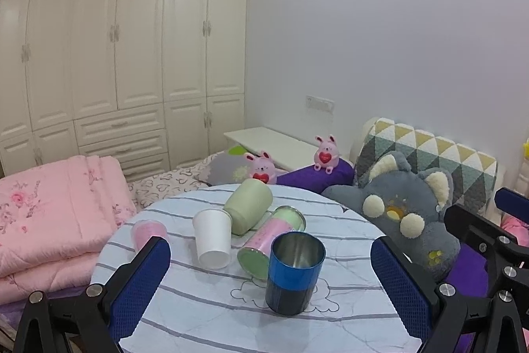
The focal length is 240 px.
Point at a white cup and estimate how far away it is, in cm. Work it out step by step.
Position in the image: (211, 224)
Edges: (195, 239), (230, 239)
Span in the image = 230 - 195 = 35 px
Real span ~ 5.7 cm
Depth = focal length * real span / span in the image = 240 * 5.7 / 35 = 39.1 cm
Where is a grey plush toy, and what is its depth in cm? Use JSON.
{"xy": [404, 203], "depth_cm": 80.6}
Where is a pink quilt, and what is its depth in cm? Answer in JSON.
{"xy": [71, 211], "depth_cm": 71.3}
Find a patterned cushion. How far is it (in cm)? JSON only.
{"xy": [472, 169], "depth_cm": 72.3}
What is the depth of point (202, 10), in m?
1.72
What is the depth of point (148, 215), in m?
0.49
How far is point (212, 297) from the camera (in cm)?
31.5
